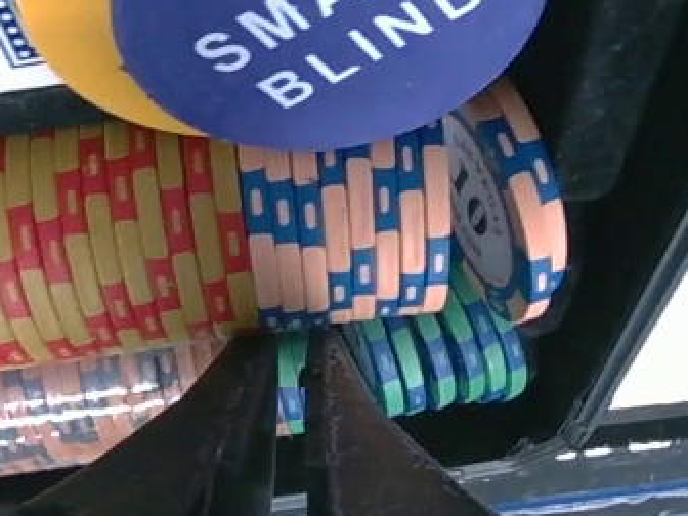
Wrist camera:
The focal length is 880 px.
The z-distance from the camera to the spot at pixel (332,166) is one hundred fifteen millimetres.
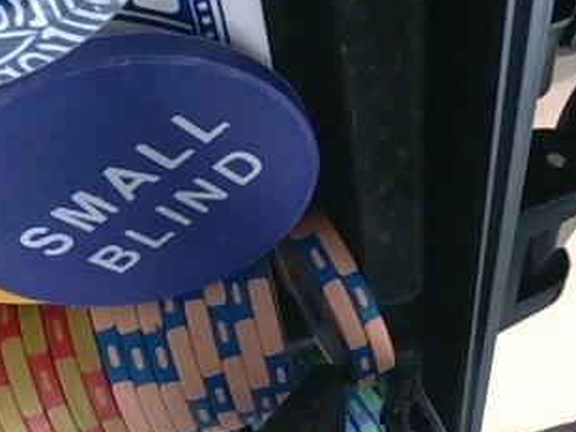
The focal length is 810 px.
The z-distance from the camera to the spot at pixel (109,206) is one hundred five millimetres.
